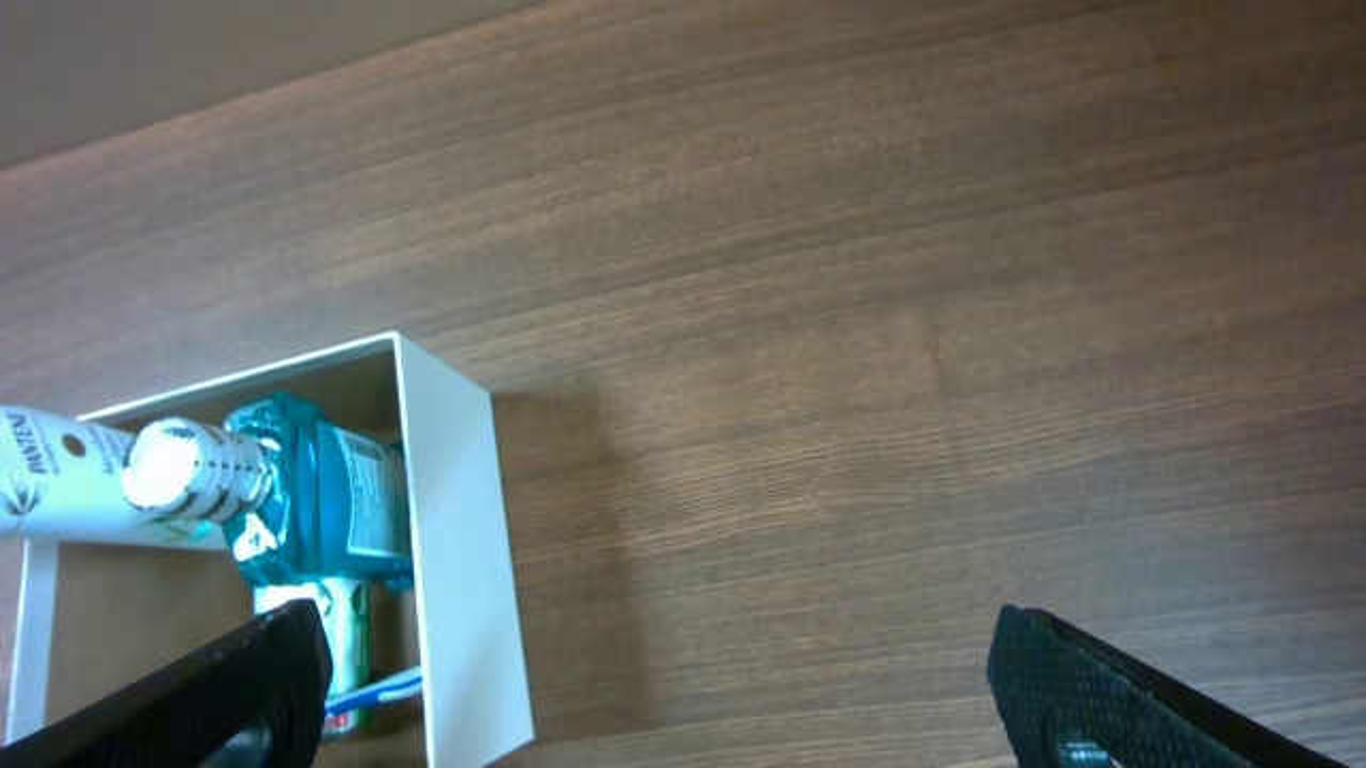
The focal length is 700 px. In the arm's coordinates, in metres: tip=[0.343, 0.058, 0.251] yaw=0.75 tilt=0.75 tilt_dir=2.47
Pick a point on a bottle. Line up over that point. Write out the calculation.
Bottle: at (278, 476)
Where the gripper would land: (752, 613)
Offset right in the image ≈ -0.167 m
Offset up in the image ≈ 0.048 m
Image right, in the arm's axes = (cos(yaw), sin(yaw)) = (cos(0.75), sin(0.75)) = (0.732, 0.682)
Image up, in the arm's axes = (-sin(yaw), cos(yaw)) = (-0.682, 0.732)
Move = offset right · image right + offset up · image up = -0.167 · (0.732, 0.682) + 0.048 · (-0.682, 0.732) = (-0.155, -0.079) m
Goal = tip + move = (0.343, 0.058) + (-0.155, -0.079) = (0.188, -0.021) m
Distance to move = √((-0.155)² + (-0.079)²) = 0.174 m
Lined up to begin with (within 0.02 m)? 0.174 ≥ 0.02, so no
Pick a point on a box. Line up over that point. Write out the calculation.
Box: at (124, 606)
Where the gripper would land: (752, 613)
Offset right in the image ≈ -0.309 m
Offset up in the image ≈ 0.000 m
Image right, in the arm's axes = (cos(yaw), sin(yaw)) = (cos(0.75), sin(0.75)) = (0.732, 0.682)
Image up, in the arm's axes = (-sin(yaw), cos(yaw)) = (-0.682, 0.732)
Move = offset right · image right + offset up · image up = -0.309 · (0.732, 0.682) + 0.000 · (-0.682, 0.732) = (-0.226, -0.211) m
Goal = tip + move = (0.343, 0.058) + (-0.226, -0.211) = (0.117, -0.153) m
Distance to move = √((-0.226)² + (-0.211)²) = 0.309 m
Lined up to begin with (within 0.02 m)? 0.309 ≥ 0.02, so no
